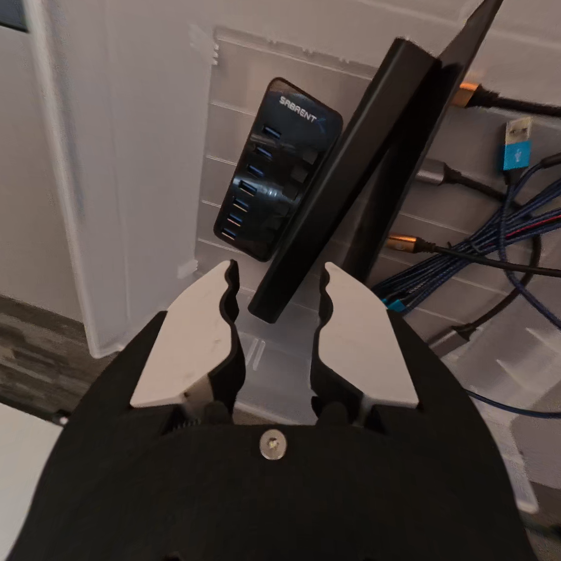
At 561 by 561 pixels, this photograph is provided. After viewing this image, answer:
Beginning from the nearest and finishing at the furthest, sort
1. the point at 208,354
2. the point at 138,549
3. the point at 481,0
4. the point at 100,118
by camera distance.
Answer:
the point at 138,549 → the point at 208,354 → the point at 100,118 → the point at 481,0

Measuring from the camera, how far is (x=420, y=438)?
0.054 meters

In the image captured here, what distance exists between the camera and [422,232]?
176 mm

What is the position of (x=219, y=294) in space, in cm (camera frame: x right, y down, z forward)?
(-2.6, 0.6, 10.0)

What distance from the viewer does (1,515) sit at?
1.535m

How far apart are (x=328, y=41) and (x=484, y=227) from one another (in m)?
0.154

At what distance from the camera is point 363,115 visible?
0.371 ft

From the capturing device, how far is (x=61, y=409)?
1.980m

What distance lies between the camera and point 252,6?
0.142 metres

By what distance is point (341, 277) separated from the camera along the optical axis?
0.111 m

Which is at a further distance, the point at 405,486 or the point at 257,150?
the point at 257,150

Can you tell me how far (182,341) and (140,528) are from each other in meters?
0.045

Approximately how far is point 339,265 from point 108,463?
17.8 cm

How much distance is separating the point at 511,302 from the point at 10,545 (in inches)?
108.57

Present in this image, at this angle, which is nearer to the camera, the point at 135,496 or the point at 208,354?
the point at 135,496

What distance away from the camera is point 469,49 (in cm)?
8.3

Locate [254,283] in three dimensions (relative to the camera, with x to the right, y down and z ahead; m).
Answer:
(-0.025, 0.003, 0.224)

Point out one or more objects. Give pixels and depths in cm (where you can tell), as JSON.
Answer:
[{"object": "black divider panel", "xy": [349, 188], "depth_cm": 12.7}, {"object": "blue plug", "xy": [516, 145], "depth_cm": 13.8}, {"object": "black USB hub", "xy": [278, 170], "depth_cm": 15.3}, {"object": "clear plastic bin", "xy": [145, 152]}]
